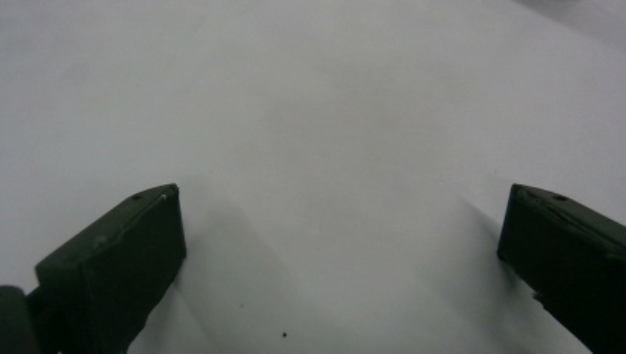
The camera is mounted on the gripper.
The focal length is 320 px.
Q: The surface at column 129, row 108 is how far from the surface at column 278, row 247? No need to be exact.
A: approx. 8 centimetres
Q: What's the distance from my viewpoint to the surface at column 276, row 179? No need to be exact.
A: approx. 11 centimetres
Q: the depth at the surface at column 278, row 247? No need to be exact.
A: approx. 10 centimetres
Q: Of the two, the surface at column 208, row 46 and the surface at column 244, row 317, which is closest to the camera?
A: the surface at column 244, row 317
